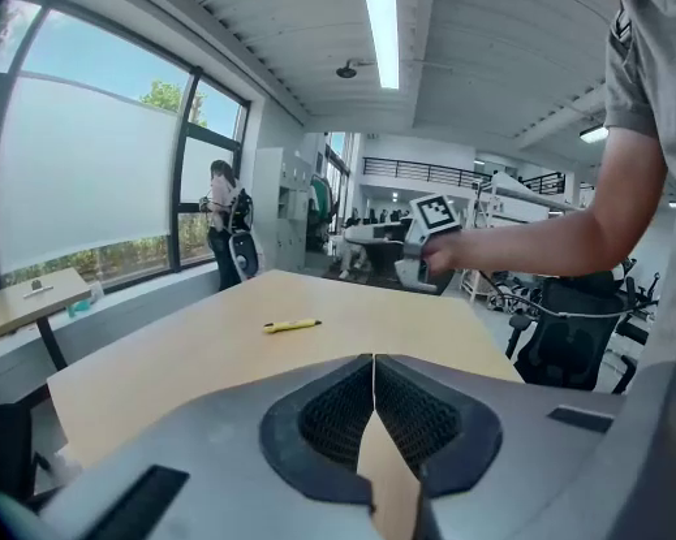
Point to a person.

<223, 208>

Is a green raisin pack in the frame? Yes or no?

no

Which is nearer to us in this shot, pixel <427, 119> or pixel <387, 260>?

pixel <387, 260>

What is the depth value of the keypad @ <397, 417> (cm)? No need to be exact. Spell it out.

no keypad in this image

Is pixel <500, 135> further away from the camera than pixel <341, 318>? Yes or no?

yes

